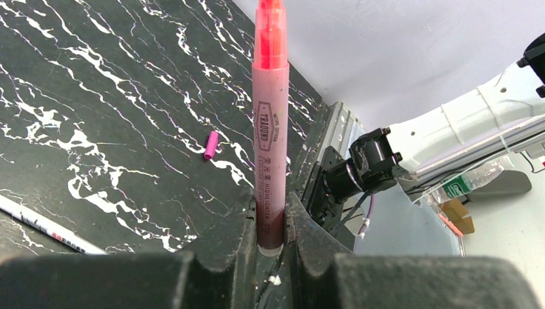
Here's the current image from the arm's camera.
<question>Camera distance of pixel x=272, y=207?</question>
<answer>11.5 cm</answer>
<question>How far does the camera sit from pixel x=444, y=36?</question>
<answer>64.2 cm</answer>
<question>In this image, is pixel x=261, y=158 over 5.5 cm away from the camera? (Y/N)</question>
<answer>Y</answer>
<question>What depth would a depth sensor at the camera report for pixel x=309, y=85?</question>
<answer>74.5 cm</answer>
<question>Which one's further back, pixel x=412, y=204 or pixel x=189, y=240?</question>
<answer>pixel x=412, y=204</answer>
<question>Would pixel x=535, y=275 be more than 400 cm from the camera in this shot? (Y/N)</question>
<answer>N</answer>
